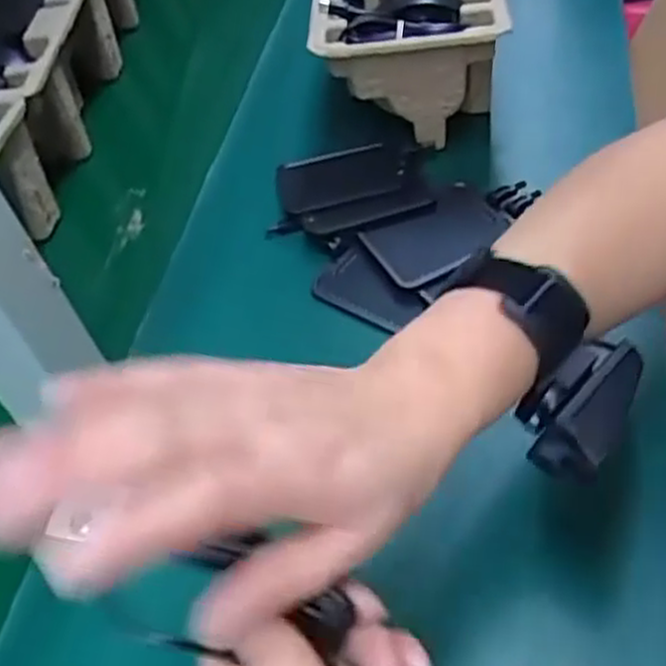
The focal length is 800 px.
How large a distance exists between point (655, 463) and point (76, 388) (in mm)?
317

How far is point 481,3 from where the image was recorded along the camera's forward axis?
0.547 m

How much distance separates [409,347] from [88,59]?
1.832 feet

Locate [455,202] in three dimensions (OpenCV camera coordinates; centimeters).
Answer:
(8.9, -9.5, 56.6)

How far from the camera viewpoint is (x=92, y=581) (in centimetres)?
22.2

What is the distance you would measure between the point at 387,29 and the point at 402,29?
0.042 feet

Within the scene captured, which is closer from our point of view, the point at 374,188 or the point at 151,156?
the point at 374,188

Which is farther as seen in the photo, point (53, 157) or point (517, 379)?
point (53, 157)

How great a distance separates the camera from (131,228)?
642 millimetres

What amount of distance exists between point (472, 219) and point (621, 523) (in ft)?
0.735

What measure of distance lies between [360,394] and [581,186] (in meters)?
0.157

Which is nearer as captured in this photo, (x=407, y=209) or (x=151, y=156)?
(x=407, y=209)

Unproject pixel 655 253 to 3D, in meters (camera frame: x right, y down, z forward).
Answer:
(0.151, -0.037, 0.360)

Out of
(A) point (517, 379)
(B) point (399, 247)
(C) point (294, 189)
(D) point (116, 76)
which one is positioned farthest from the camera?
(D) point (116, 76)

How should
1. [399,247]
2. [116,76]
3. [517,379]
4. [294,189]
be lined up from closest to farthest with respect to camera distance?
[517,379]
[399,247]
[294,189]
[116,76]

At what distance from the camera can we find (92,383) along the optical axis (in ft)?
0.912

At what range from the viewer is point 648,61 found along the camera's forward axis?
0.704m

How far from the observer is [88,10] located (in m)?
0.710

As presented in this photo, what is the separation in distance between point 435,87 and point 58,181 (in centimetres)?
32.4

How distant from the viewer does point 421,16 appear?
0.574m

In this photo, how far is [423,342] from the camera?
31.8 cm

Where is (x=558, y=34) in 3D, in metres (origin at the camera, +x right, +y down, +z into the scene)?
(0.219, -0.291, 0.734)

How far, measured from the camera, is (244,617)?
27.4cm
